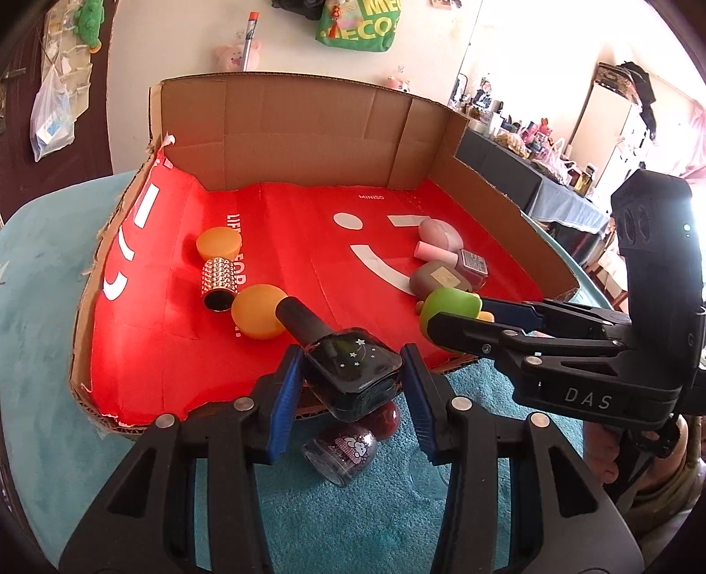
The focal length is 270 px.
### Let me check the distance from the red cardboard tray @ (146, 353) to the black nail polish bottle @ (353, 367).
About 115 millimetres.

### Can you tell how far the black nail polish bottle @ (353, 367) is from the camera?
About 102 millimetres.

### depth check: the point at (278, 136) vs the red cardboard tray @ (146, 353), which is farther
The point at (278, 136).

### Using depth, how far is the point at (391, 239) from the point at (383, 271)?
About 59 millimetres.

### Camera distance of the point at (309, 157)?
About 291 millimetres.

